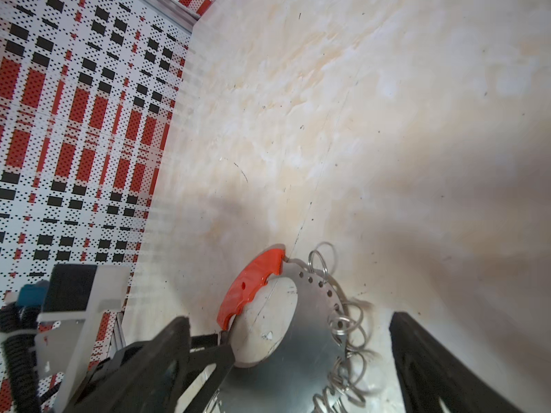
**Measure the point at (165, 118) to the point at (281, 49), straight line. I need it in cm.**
Close to 48.7 centimeters.

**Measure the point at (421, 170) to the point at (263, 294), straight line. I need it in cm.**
Close to 15.8 centimeters.

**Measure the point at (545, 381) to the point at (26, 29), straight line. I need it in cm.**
Close to 79.6 centimeters.

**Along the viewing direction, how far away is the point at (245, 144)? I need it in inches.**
Looks like 11.3 inches.

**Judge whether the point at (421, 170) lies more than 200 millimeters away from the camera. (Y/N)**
N.

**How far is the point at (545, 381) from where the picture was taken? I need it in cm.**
I'd say 8.2 centimeters.

